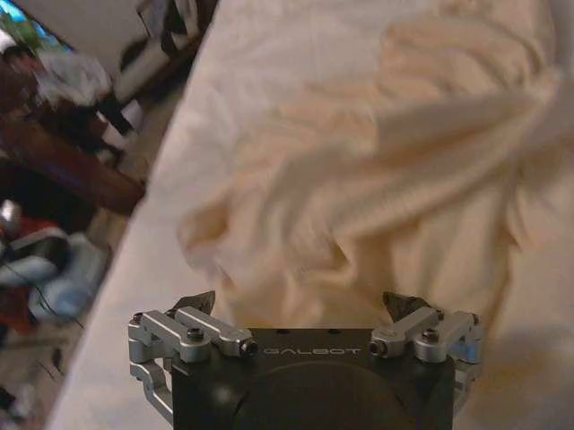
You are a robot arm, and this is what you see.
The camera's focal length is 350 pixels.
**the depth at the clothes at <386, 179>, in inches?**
About 8.3 inches.

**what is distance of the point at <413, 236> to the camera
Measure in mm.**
The camera is 206 millimeters from the point at <413, 236>.

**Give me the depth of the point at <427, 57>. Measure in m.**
It's 0.301 meters away.

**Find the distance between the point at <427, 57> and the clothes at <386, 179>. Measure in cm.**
~16.0 centimeters

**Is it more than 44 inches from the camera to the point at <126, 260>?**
No.

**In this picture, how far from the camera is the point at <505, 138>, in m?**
Depth: 0.187 meters.

